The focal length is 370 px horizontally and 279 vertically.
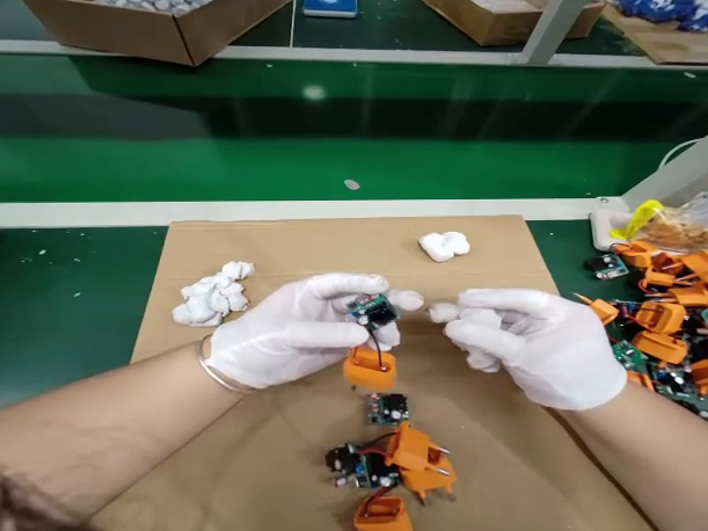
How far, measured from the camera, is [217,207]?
39.6 centimetres

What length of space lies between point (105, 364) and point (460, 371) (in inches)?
11.52

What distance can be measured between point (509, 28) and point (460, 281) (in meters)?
0.621

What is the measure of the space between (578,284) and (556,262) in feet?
0.112

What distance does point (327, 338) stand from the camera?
23.4 cm

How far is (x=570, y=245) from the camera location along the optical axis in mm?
397

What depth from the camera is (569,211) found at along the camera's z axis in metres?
0.421

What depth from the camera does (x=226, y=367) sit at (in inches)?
9.84

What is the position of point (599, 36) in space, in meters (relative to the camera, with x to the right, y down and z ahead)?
(0.486, -0.599, 0.671)

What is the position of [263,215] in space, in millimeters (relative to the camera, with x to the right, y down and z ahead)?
(-100, -73, 401)

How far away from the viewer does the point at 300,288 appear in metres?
0.266

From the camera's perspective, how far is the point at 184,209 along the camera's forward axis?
0.391 metres

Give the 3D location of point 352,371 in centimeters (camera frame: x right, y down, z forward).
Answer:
(-0.1, 8.9, 24.4)

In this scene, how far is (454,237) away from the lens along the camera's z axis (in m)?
0.366

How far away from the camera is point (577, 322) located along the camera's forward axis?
24.1 centimetres

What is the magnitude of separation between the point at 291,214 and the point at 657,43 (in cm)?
88.8
